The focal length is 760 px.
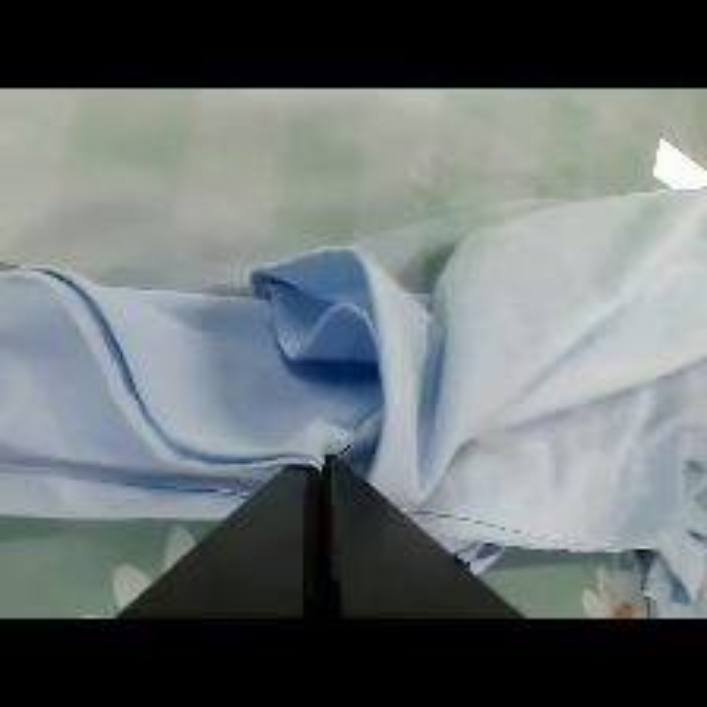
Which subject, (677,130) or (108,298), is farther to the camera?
(677,130)

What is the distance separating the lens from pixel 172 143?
0.26 metres

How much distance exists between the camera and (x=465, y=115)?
351 millimetres

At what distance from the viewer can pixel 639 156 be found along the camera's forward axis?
45.5 centimetres

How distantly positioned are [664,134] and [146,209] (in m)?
0.36

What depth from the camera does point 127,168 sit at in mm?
245

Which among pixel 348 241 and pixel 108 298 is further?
pixel 348 241

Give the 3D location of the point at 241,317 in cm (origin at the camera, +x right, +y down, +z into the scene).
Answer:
(-3.0, -1.7, 26.3)

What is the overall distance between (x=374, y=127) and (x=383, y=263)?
0.06 m

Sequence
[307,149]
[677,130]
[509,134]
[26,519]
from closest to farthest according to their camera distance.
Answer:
1. [26,519]
2. [307,149]
3. [509,134]
4. [677,130]

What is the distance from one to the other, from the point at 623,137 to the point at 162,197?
306 millimetres

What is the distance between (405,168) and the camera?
0.33 meters

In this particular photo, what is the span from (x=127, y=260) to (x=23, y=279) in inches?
1.49

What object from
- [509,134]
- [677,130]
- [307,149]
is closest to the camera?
[307,149]

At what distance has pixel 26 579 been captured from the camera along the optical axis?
22.8 cm

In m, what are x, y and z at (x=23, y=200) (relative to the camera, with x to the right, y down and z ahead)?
(-0.090, -0.049, 0.224)

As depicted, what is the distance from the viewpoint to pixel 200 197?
0.26 m

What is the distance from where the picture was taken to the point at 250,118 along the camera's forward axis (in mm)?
275

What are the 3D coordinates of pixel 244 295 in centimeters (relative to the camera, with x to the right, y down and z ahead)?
(-3.1, -2.6, 27.6)

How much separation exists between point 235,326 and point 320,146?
85mm

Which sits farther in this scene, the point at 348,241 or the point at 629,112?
the point at 629,112

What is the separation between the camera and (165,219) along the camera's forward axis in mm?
254

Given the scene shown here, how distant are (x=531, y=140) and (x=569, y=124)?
0.04 metres
